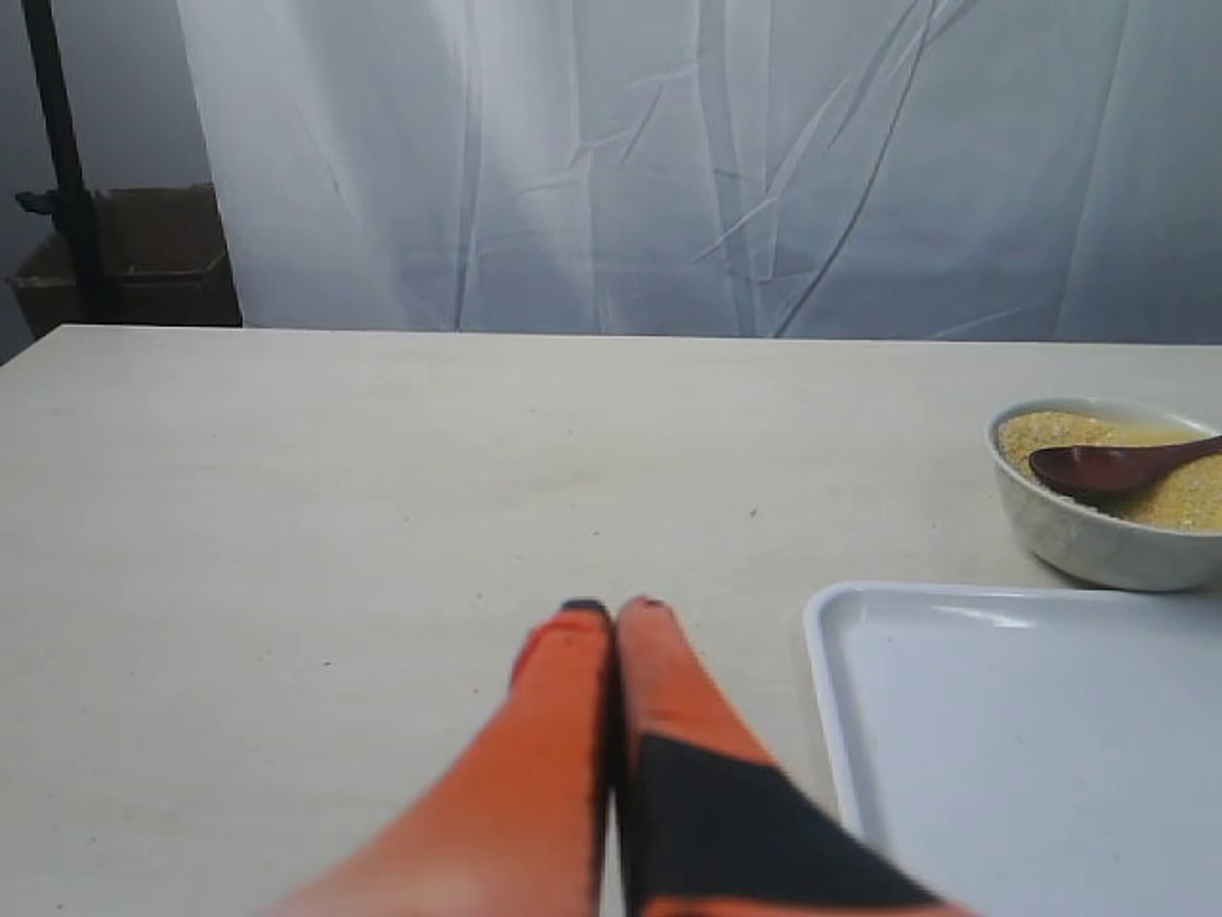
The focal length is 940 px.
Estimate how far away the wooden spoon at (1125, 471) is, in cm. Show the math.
True span ≈ 2.6 cm
Endpoints: (1124, 448), (1128, 499)
Apparent span = sqrt((1128 - 1124)^2 + (499 - 448)^2) = 51 px
Distance = focal length * true span / apparent span = 940 * 2.6 / 51 = 47.9 cm
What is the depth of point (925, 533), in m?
0.49
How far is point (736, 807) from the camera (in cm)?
7.3
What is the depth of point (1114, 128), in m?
0.74
